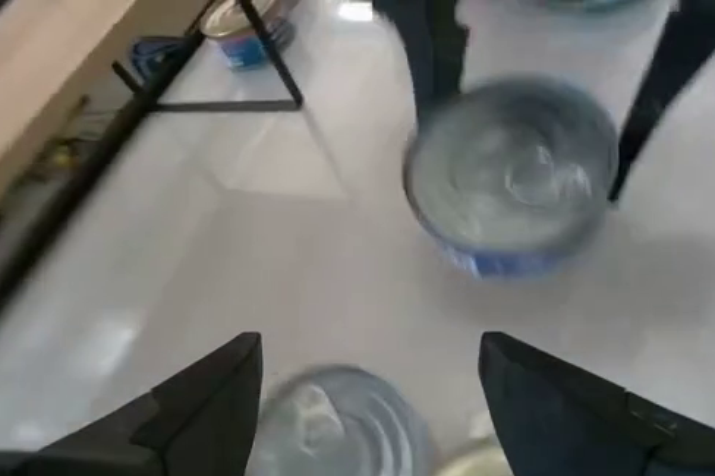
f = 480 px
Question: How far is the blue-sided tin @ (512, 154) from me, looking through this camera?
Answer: ~21.5 cm.

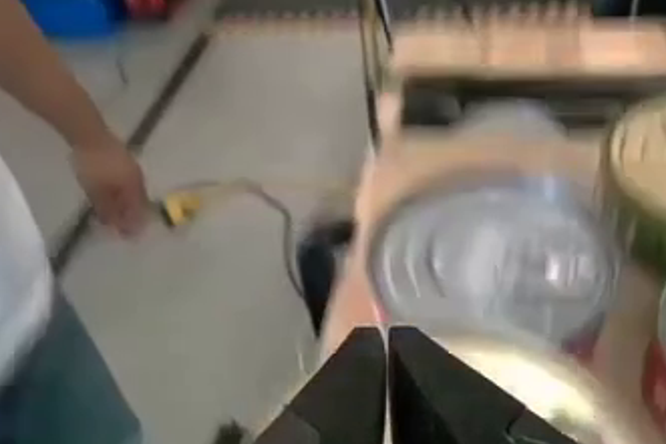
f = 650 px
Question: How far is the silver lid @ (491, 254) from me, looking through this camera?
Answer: ~22.1 cm.

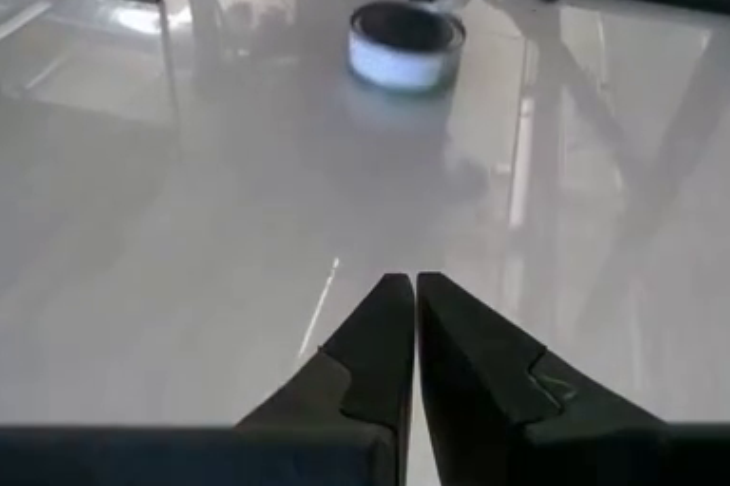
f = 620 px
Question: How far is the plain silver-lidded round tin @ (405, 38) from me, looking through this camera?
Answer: ~44.5 cm.

